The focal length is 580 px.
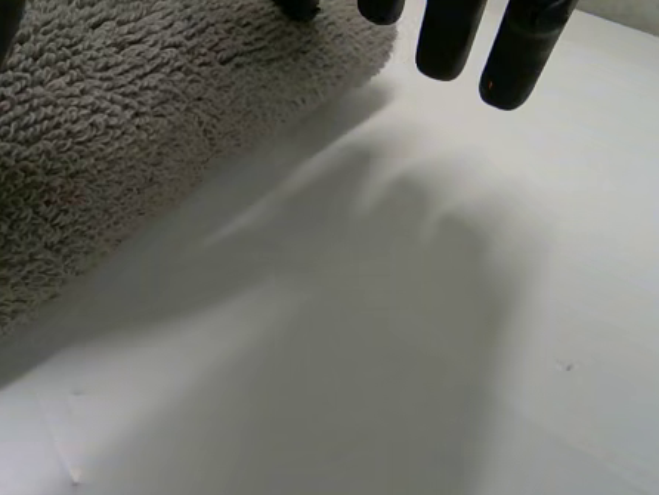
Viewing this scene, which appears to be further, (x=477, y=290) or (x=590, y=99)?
(x=590, y=99)

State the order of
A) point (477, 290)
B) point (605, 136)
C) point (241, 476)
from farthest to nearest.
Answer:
point (605, 136), point (477, 290), point (241, 476)

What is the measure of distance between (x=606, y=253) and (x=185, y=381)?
208mm

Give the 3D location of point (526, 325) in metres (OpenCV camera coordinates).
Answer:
(0.080, 0.032, 0.250)

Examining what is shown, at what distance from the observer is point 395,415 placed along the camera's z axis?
209 millimetres

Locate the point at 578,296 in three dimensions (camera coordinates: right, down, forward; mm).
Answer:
(108, 21, 268)

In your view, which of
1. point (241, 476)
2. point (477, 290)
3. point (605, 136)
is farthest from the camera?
point (605, 136)

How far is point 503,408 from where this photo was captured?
0.220 metres

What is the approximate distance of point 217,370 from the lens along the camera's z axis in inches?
8.15

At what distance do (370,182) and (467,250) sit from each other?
58mm

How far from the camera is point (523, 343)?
9.58 inches

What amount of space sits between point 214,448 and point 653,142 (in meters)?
0.334

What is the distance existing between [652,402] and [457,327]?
76mm

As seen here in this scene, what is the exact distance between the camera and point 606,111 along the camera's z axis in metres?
0.402

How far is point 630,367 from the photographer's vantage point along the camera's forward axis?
0.246 meters

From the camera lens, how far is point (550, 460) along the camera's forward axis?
210mm

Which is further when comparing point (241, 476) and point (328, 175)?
point (328, 175)

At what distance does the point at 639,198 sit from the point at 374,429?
217mm

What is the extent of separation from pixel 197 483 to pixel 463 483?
86 mm

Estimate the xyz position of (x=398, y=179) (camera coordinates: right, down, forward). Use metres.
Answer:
(0.034, -0.035, 0.302)

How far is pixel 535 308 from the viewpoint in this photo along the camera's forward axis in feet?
0.848

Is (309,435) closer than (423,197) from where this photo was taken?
Yes

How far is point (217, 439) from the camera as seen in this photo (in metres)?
0.190
